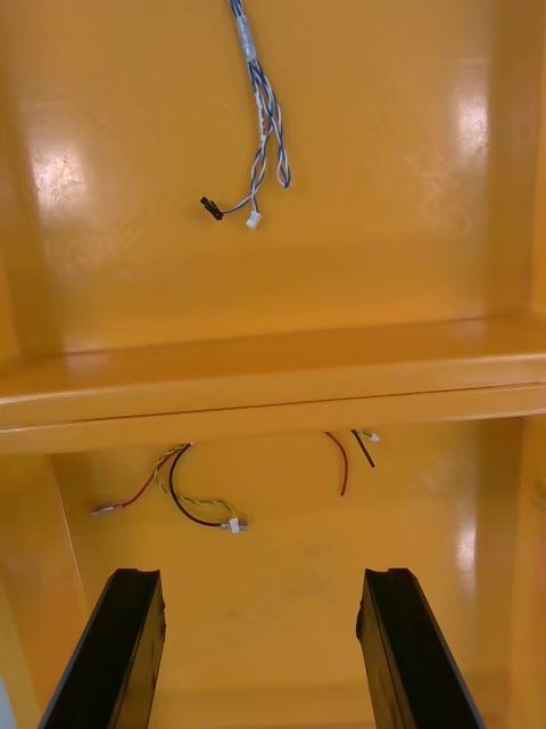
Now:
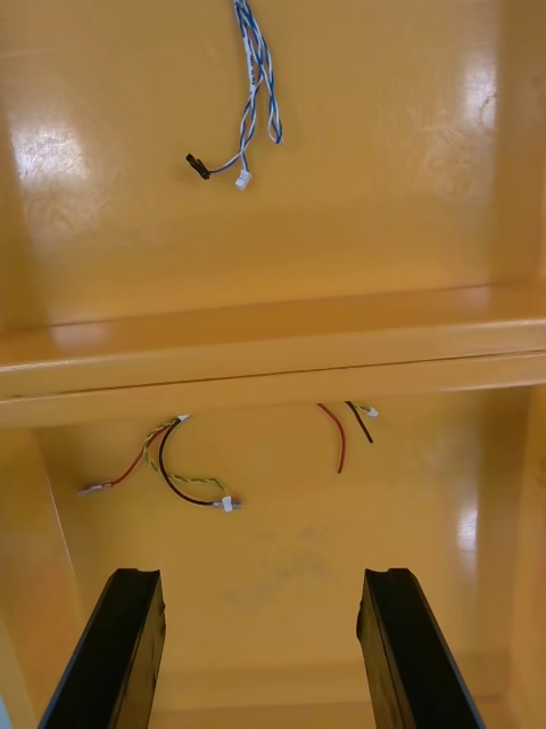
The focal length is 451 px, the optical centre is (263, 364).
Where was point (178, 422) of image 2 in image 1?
[188, 446]
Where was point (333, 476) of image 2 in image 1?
[337, 499]
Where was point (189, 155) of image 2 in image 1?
[203, 198]
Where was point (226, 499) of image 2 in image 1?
[234, 521]
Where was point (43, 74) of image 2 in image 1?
[69, 123]
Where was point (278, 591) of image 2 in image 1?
[282, 611]
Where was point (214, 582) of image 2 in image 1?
[220, 602]
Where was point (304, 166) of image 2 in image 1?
[310, 208]
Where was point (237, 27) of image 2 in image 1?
[249, 84]
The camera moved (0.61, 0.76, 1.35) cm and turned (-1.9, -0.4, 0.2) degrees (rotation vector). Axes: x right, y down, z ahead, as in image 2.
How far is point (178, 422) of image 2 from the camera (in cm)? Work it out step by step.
Match in image 1: (188, 446)
Lens distortion: small
With the camera's turn undone = (188, 446) rotated by (1.9, 0.4, -0.2) degrees = (192, 431)
Disparity in x = 192 − 178 = 14 px
Pixels from centre = 192 − 263 = -71 px
Depth = (focal length × move right − pixels from centre × move ahead) ÷ disparity = (451 × 0.61 − (-71) × 1.35) ÷ 14 = (275.11 − (-95.85)) ÷ 14 = 370.96 ÷ 14 = 26.5 cm
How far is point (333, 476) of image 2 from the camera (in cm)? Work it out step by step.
Match in image 1: (337, 499)
Lens distortion: small
With the camera's turn undone = (337, 499) rotated by (1.9, 0.4, -0.2) degrees = (340, 483)
Disparity in x = 340 − 333 = 7 px, too small to triangulate
Depth ≈ 28.1 cm
